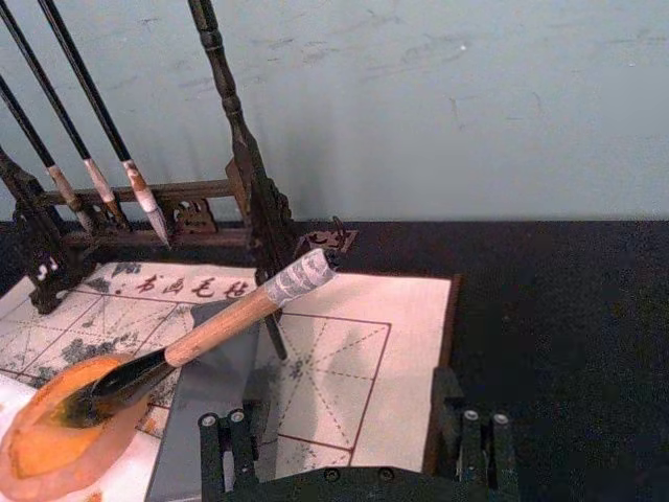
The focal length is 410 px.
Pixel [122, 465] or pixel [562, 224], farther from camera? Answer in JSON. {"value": "pixel [562, 224]"}
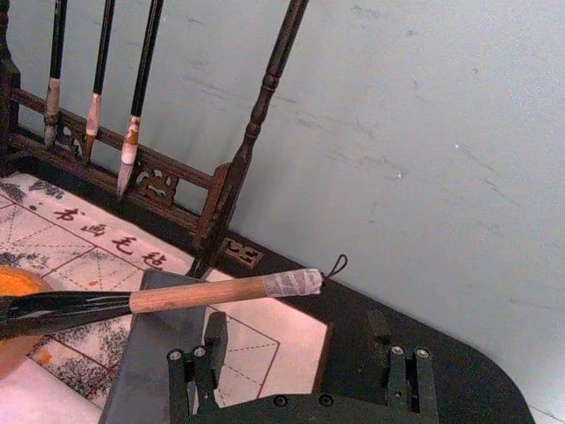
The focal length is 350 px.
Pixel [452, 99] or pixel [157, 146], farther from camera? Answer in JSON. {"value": "pixel [157, 146]"}
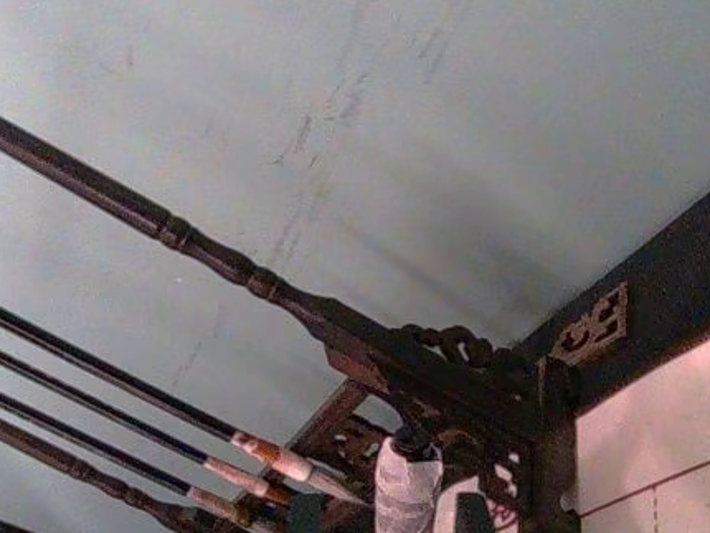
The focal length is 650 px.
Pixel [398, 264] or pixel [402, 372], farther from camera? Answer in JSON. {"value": "pixel [398, 264]"}
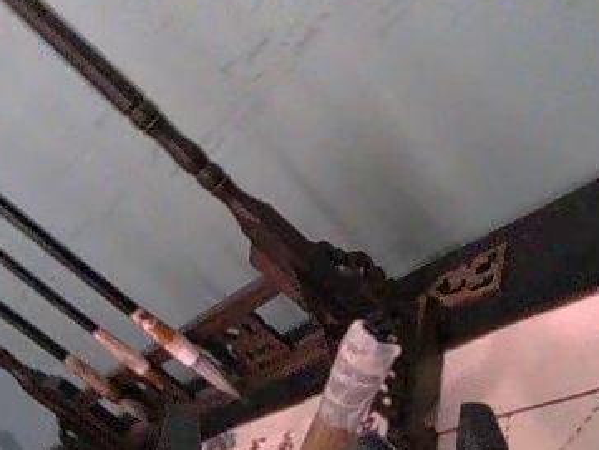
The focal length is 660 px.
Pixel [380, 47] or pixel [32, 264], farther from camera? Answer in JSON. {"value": "pixel [32, 264]"}
